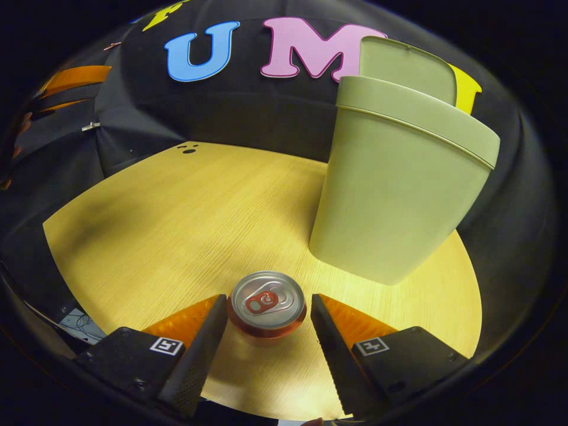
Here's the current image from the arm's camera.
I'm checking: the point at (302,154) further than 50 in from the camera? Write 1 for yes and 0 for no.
0
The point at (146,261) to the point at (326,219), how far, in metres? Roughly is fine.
0.29 m.
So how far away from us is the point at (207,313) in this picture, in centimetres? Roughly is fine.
10 cm.
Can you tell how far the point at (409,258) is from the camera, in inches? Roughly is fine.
8 in.
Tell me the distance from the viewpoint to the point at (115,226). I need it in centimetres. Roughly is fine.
28 cm.
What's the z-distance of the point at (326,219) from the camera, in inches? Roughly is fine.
10 in.
